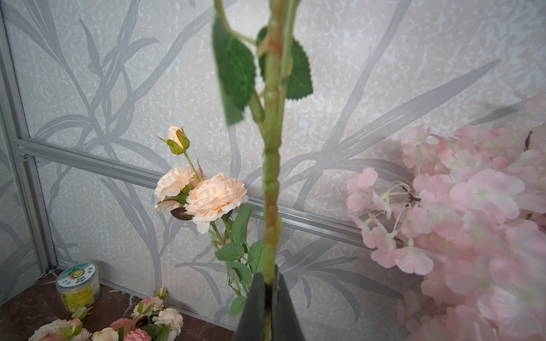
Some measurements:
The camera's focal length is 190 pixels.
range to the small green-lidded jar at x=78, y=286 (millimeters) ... 510
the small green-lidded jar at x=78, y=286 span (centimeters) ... 11.2
